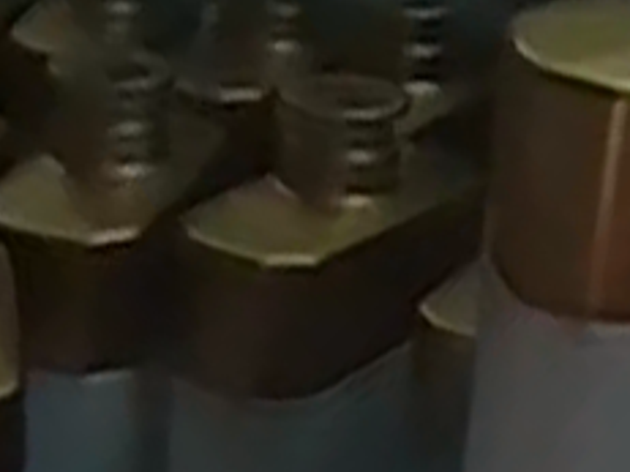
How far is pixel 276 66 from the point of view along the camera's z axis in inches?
26.53

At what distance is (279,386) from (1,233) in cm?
9.2

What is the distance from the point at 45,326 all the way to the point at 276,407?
7.1 centimetres

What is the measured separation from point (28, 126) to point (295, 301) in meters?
0.098

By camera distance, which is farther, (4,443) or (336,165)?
(336,165)

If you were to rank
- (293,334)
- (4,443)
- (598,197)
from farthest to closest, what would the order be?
(293,334)
(4,443)
(598,197)

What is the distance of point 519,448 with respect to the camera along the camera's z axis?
36.5cm

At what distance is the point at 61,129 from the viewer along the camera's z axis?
22.88 inches

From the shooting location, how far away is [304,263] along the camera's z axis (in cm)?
54.8

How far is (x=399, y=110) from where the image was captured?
0.571 meters

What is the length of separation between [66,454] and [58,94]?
4.05 inches

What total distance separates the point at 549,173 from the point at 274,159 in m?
0.244

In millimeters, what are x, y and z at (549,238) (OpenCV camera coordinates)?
(40, 0, 342)

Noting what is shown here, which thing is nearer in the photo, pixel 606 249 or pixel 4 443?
pixel 606 249

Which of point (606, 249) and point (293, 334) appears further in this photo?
point (293, 334)

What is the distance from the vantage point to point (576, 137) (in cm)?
33.4

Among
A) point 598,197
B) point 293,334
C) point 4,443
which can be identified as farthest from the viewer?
point 293,334

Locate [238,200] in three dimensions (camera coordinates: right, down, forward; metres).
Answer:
(-0.021, -0.010, 0.562)

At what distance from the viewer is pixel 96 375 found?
0.562 m

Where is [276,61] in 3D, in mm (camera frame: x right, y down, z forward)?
(-13, -59, 676)

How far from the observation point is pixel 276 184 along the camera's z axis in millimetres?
572

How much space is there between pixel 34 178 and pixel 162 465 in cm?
9.0

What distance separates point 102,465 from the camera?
576 mm
